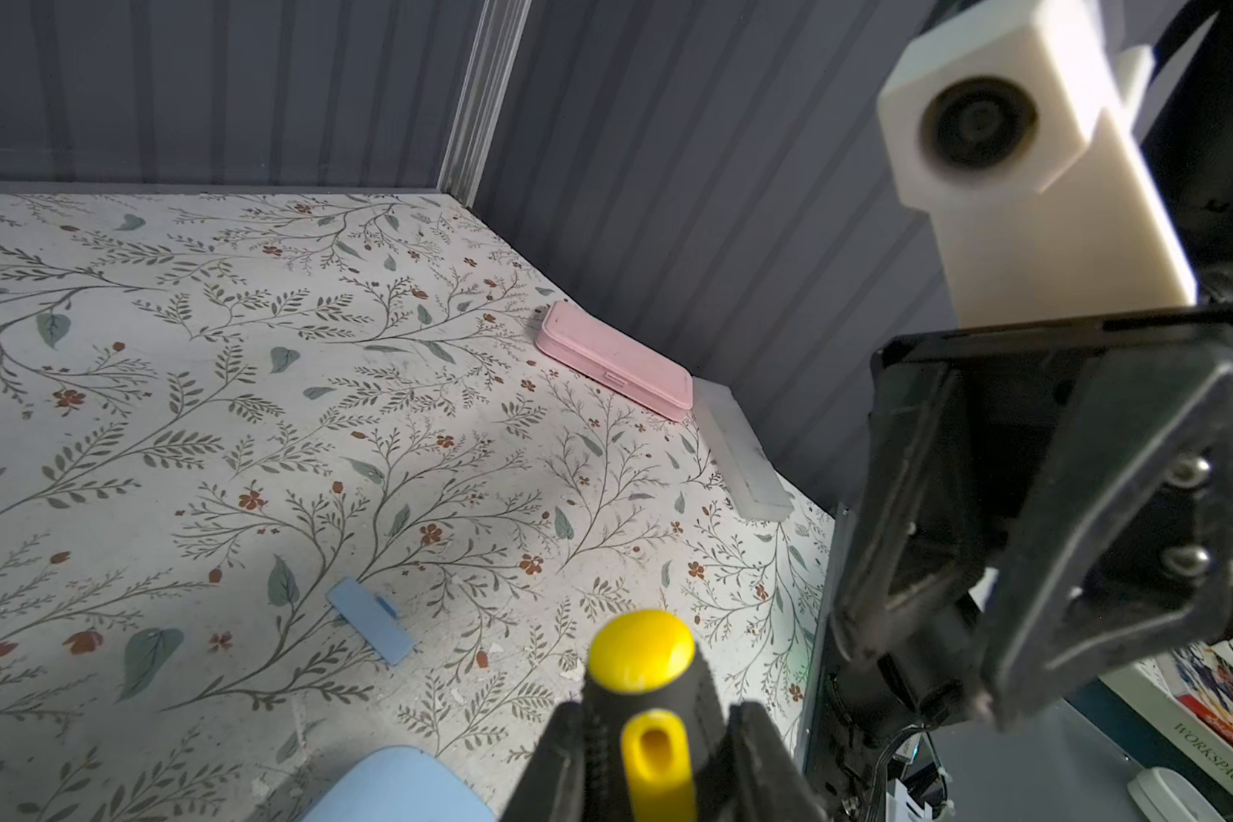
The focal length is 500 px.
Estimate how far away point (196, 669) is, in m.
0.24
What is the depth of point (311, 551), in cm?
30.4
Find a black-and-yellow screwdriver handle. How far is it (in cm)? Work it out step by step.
Location: (656, 752)
Edge pixels: (586, 753), (725, 748)
Size in pixels = sqrt((725 - 586)**2 + (753 - 748)**2) = 139 px
Actual size ~ 2.0 cm
Distance from the camera = focal length * actual size / size in pixels = 500 * 2.0 / 139 = 7.2 cm
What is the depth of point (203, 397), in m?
0.33
